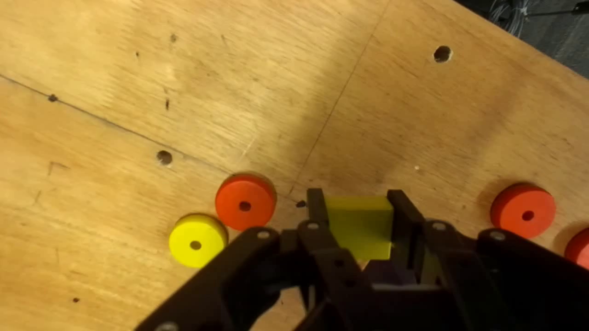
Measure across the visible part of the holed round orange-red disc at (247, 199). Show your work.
Real span ≈ 3.7 cm
Opposite edges: (215, 208), (276, 192)
Apparent span = √((276 - 215)² + (208 - 192)²) = 63 px
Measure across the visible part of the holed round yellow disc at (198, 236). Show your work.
Real span ≈ 3.7 cm
Opposite edges: (174, 258), (217, 219)
Apparent span = √((217 - 174)² + (258 - 219)²) = 58 px
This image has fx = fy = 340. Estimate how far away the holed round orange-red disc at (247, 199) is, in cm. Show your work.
Depth = focal length · real span / apparent span = 340 · 3.7 / 63 = 20.0 cm
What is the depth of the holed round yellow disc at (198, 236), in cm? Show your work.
Depth = focal length · real span / apparent span = 340 · 3.7 / 58 = 21.7 cm
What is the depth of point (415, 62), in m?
0.180
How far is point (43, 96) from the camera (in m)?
0.186
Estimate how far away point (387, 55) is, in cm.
17.9
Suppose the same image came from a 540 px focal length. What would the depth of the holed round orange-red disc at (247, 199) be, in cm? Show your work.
Depth = focal length · real span / apparent span = 540 · 3.7 / 63 = 31.7 cm
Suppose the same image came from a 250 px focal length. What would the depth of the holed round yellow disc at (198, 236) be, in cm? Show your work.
Depth = focal length · real span / apparent span = 250 · 3.7 / 58 = 15.9 cm
